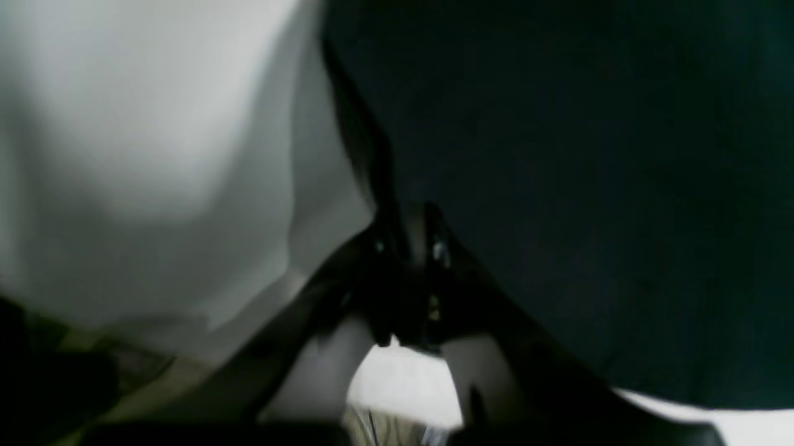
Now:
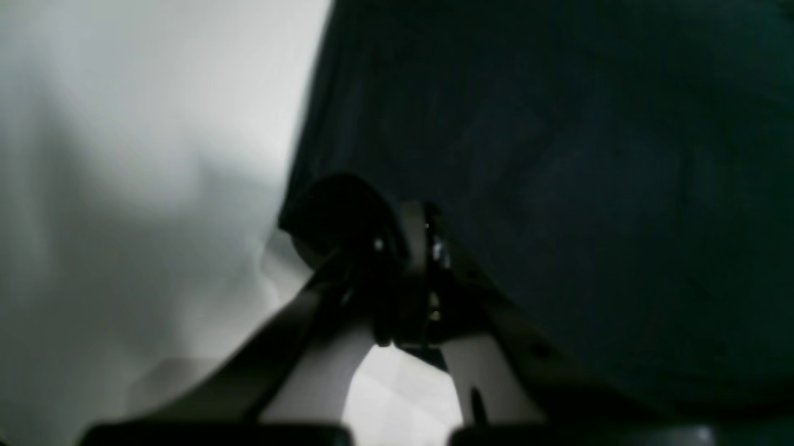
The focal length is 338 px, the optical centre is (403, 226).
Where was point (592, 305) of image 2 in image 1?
[679, 143]
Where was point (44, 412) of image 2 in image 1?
[19, 210]
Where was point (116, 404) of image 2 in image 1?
[111, 206]
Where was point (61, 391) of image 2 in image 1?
[40, 188]
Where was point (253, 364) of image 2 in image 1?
on the gripper
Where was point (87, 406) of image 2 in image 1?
[74, 206]
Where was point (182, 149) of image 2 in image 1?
out of view
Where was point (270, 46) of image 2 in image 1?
out of view
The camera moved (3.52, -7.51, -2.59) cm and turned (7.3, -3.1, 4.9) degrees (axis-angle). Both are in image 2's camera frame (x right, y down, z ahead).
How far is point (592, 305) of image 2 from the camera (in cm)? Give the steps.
Same point in image 1: (679, 143)
Lens distortion: small
Corrected for the turn = (679, 143) rotated by (-7.3, 3.1, -4.9) degrees = (696, 160)
Shift in y = 160 − 305 = -145 px
Pixels from centre = 160 − 226 = -66 px
Depth = (focal length × move down − pixels from centre × move ahead) / shift = (338 × (-7.51) − (-66) × (-2.59)) / (-145) = (-2538.38 − 170.94) / (-145) = -2709.32 / (-145) = 18.7 cm
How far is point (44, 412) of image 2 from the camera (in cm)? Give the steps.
Same point in image 1: (19, 210)
Lens distortion: too large to triangulate
Depth by eye ≈ 17.8 cm
